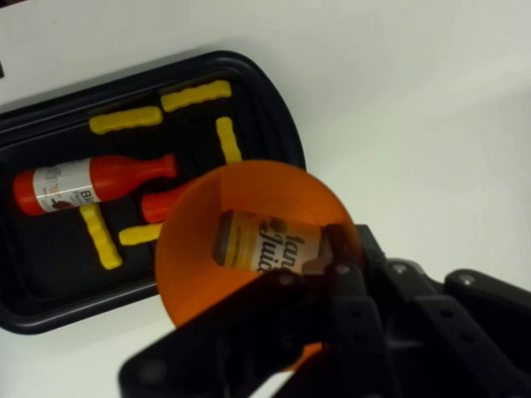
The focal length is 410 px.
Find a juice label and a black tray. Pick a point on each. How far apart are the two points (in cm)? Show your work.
Juice label: at (63, 187), depth ≈ 28.1 cm
Black tray: at (38, 283), depth ≈ 30.8 cm
Difference in the image plane ≈ 8.0 cm
Depth difference = 30.8 − 28.1 = 2.7 cm
Distance = √(difference in the image plane² + depth difference²) = √(8.0² + 2.7²) = 8.4 cm
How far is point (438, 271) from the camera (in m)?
0.33
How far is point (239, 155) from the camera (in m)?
0.31
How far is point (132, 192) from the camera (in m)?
0.31
